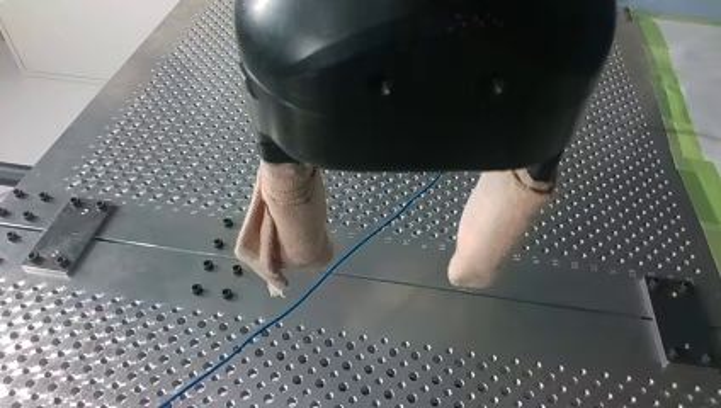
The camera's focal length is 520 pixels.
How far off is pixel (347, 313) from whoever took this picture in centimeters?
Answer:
49.9 cm
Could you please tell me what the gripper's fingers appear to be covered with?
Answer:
Beige cloth-like material
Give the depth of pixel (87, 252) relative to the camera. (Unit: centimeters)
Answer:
53.6 cm
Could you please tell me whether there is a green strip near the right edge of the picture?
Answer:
Yes, there is a green strip near the right edge.
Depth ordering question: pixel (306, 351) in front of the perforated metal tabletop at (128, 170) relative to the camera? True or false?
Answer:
true
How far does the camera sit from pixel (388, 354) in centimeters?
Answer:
47.0 cm
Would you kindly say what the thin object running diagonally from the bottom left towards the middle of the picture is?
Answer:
It is a thin blue cable or cord.
